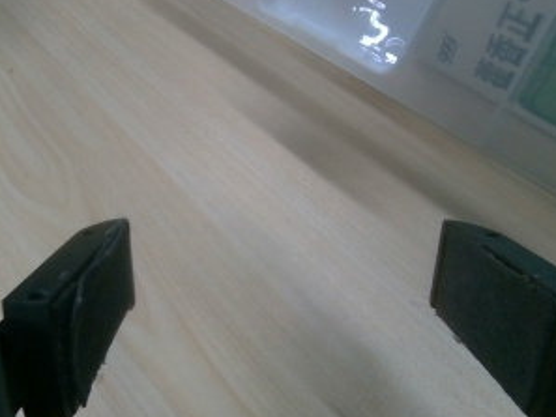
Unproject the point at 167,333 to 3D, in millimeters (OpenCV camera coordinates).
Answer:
(-44, 50, 158)

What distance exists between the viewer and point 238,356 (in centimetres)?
15.2

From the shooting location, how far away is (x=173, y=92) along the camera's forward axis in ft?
0.73

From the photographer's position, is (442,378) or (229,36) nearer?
(442,378)

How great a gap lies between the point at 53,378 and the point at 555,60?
18.7 centimetres

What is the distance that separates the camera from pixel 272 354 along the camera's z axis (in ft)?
0.50

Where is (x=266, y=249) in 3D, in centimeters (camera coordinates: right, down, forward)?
(-0.5, 1.7, 17.2)

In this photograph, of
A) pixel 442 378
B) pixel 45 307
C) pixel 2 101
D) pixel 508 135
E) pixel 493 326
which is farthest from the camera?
pixel 2 101

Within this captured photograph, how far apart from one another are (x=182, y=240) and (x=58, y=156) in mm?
89

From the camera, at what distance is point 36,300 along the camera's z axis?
2.42 inches

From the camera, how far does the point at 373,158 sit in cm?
19.0

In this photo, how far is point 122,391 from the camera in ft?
0.49

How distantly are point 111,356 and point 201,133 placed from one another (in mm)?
112

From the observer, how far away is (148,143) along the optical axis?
20.6cm

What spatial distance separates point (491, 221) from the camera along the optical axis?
6.74 inches

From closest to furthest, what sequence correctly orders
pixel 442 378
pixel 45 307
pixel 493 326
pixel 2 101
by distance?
pixel 45 307, pixel 493 326, pixel 442 378, pixel 2 101

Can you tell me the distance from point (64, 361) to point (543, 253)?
0.555 ft

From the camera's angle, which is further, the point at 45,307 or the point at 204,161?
the point at 204,161

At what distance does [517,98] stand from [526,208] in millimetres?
45

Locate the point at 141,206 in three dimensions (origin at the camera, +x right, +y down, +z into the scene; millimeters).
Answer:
(-65, -1, 187)

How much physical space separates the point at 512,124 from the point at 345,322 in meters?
0.11

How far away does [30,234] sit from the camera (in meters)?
0.18

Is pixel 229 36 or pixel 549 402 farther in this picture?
pixel 229 36
